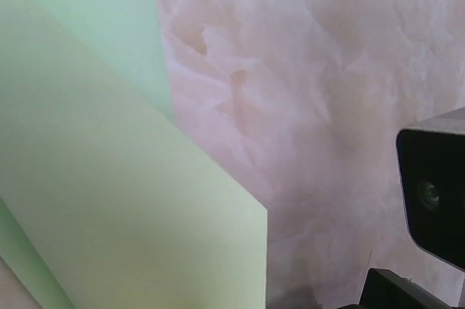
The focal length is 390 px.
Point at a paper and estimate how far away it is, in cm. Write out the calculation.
Location: (150, 237)
Endpoints: (13, 212), (154, 107)
Size in pixels = √((154 - 13)² + (212 - 107)²) = 176 px
Physical size ≈ 4.0 cm
Distance from the camera = focal length · physical size / size in pixels = 390 · 4.0 / 176 = 8.9 cm
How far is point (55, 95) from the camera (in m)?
0.085
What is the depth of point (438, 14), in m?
0.235
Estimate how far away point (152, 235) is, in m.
0.095
